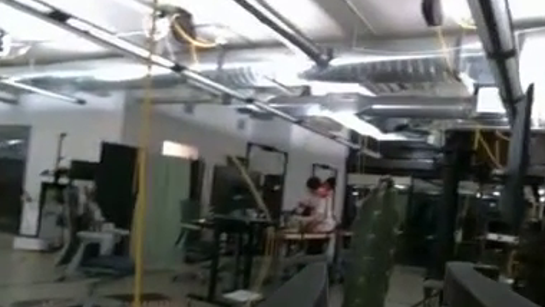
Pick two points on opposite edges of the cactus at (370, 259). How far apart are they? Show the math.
Actual size ≈ 7.7 cm
Endpoints: (344, 255), (394, 263)
Size in pixels = √((394 − 344)² + (263 − 255)²) = 51 px
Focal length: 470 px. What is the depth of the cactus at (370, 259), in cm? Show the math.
Distance = focal length × actual size ÷ size in pixels = 470 × 7.7 ÷ 51 = 71.0 cm
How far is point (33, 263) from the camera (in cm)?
556.8
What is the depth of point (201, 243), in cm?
579.7
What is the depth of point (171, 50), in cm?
533.9
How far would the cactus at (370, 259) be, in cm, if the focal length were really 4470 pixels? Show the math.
Distance = focal length × actual size ÷ size in pixels = 4470 × 7.7 ÷ 51 = 674.9 cm
